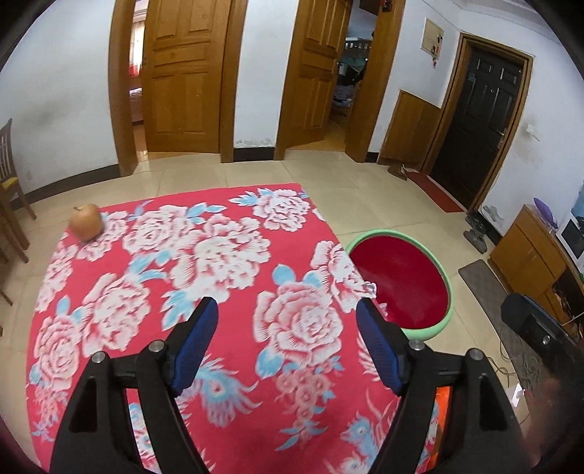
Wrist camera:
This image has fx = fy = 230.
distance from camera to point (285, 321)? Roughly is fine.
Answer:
26 cm.
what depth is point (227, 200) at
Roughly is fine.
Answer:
42 cm.
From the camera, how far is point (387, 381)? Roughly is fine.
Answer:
7 cm.
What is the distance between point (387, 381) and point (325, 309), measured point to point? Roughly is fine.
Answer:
22 cm.
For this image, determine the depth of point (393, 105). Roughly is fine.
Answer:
175 cm.
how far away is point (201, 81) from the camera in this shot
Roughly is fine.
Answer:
137 cm.
